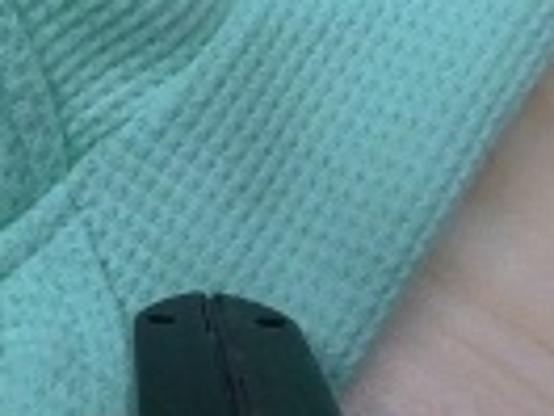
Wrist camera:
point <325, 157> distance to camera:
11 cm
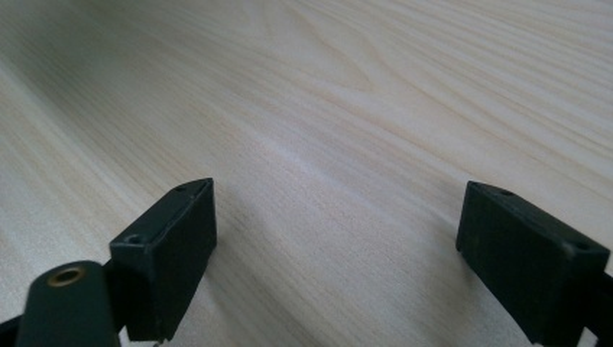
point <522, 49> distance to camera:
15 cm
